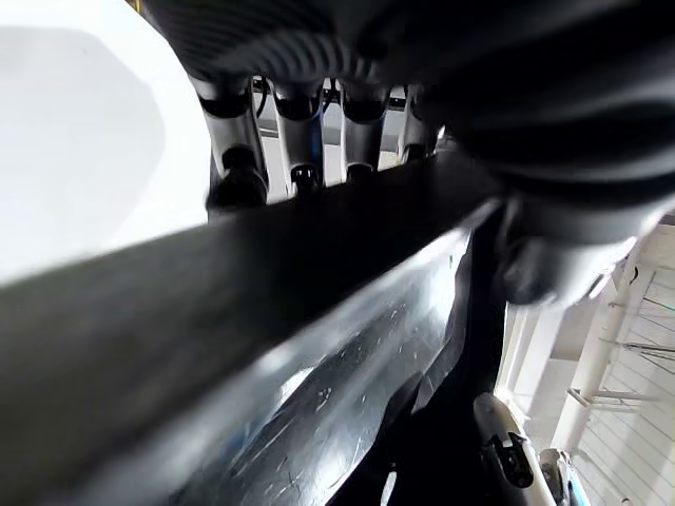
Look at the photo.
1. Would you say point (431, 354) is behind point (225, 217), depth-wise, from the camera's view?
yes
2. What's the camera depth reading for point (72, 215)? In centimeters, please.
20.1 centimeters
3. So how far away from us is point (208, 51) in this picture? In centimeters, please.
7.6 centimeters
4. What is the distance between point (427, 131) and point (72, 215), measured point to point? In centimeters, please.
22.2 centimeters
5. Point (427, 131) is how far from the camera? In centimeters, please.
14.0 centimeters
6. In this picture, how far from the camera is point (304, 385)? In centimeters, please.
7.3 centimeters
